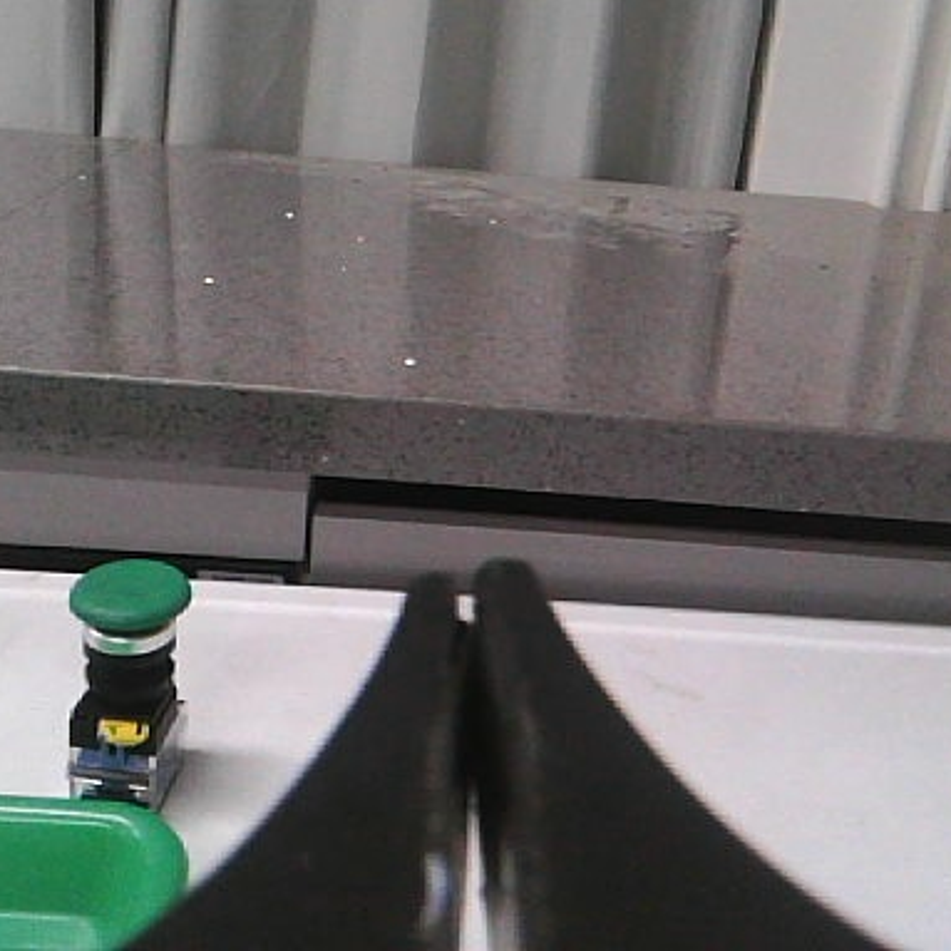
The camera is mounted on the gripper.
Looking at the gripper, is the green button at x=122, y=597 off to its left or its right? Left
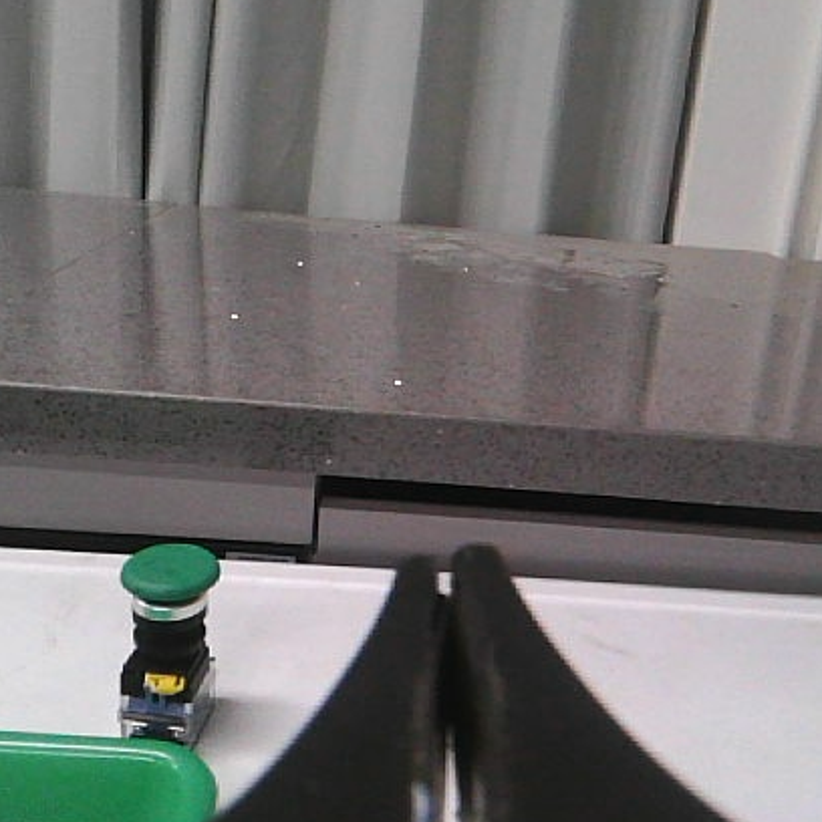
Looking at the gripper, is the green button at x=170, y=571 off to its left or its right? Left
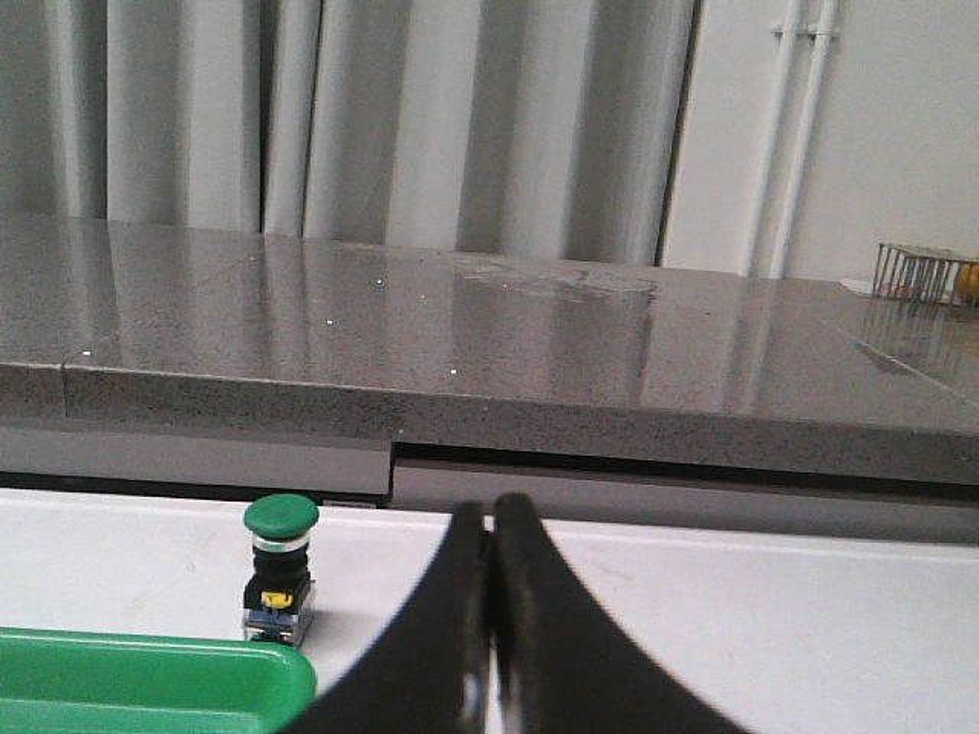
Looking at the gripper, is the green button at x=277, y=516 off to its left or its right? Left
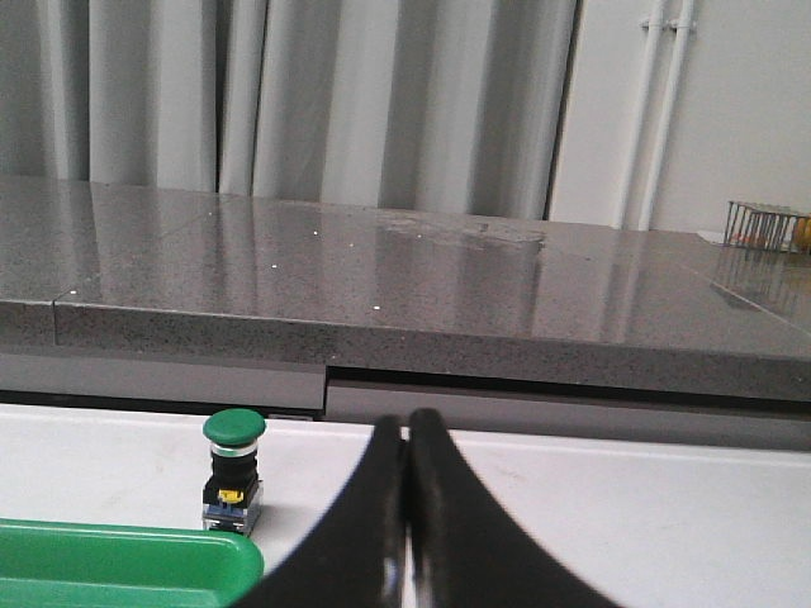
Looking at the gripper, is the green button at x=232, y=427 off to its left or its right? Left
